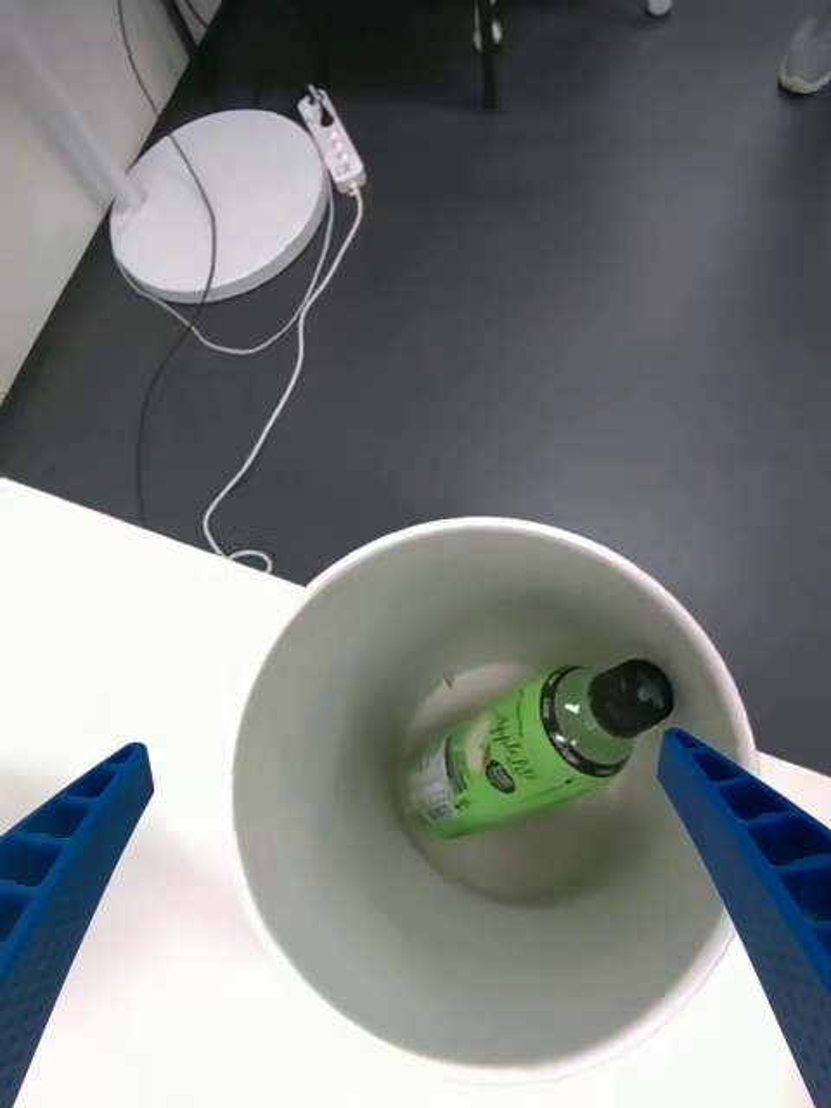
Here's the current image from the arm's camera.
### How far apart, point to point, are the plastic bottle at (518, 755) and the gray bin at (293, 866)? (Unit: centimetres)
approx 12 centimetres

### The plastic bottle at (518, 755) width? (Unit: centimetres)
Probably around 6 centimetres.

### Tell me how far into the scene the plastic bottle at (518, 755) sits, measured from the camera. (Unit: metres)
0.33 metres, roughly.

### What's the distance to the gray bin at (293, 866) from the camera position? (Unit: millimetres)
Roughly 303 millimetres.

